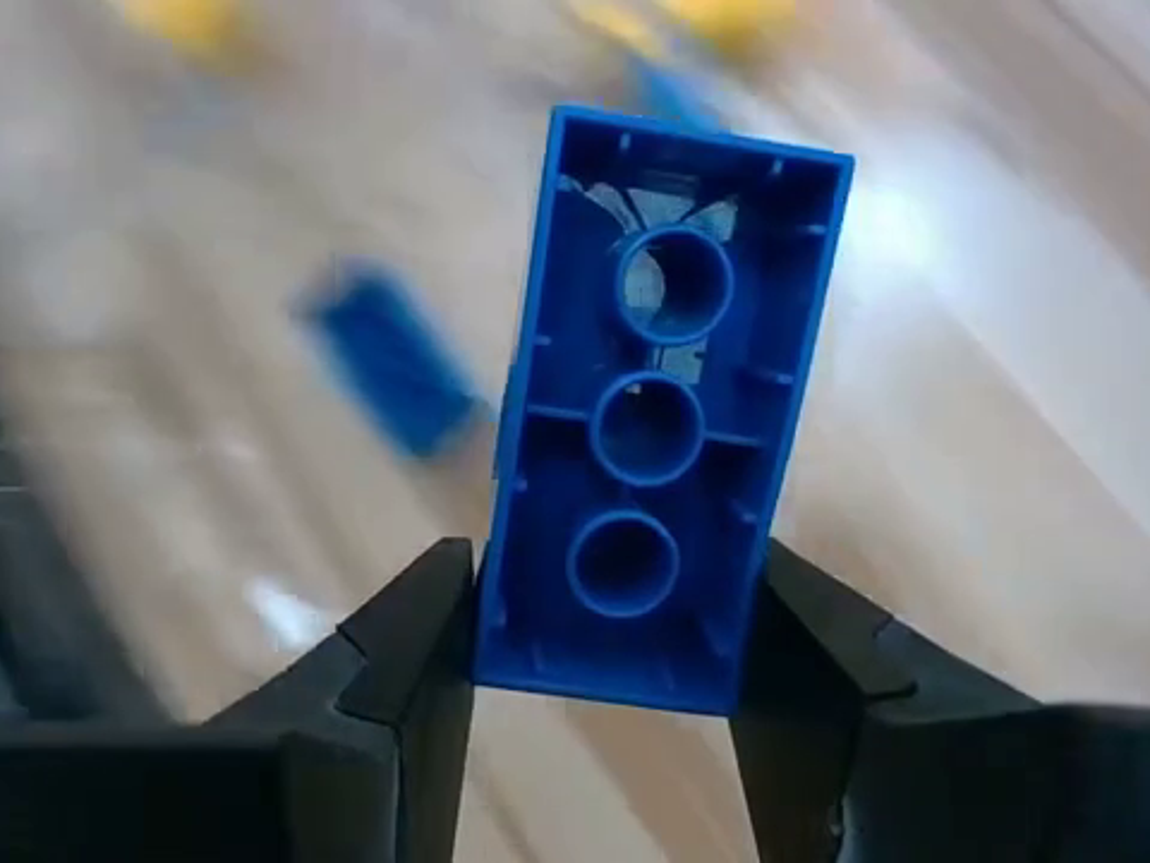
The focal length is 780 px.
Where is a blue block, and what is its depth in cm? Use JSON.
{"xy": [619, 490], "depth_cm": 8.3}
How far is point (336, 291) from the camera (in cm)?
29.2
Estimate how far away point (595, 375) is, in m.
0.084
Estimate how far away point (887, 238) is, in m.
0.236
